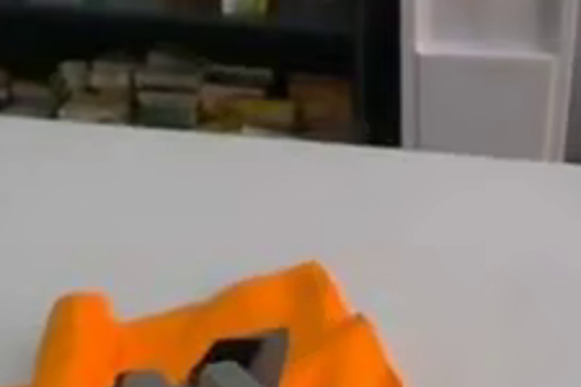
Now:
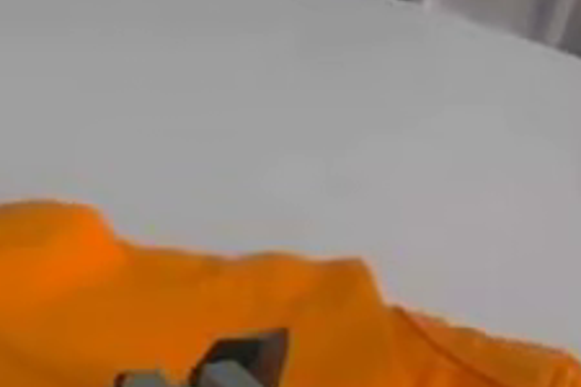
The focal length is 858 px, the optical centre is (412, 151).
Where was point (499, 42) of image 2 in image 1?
[475, 173]
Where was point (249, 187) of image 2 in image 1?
out of view
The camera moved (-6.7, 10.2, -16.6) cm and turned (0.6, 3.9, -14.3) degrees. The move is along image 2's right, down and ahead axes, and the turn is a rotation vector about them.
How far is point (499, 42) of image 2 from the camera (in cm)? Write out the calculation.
In image 1: (475, 173)
Lens distortion: small
With the camera's turn undone = (475, 173) rotated by (-0.6, -3.9, 14.3) degrees = (409, 189)
Disparity in y = 189 - 42 = 147 px
Pixels from centre = 189 - 151 = 38 px
Depth = (focal length · move down - pixels from centre · move ahead) / disparity = (858 · 10.2 - 38 · (-16.6)) / 147 = (8751.6 - (-630.8)) / 147 = 9382.4 / 147 = 63.8 cm
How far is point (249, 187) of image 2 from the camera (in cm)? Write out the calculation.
In image 1: out of view, so can't triangulate
Estimated depth ≈ 40.1 cm
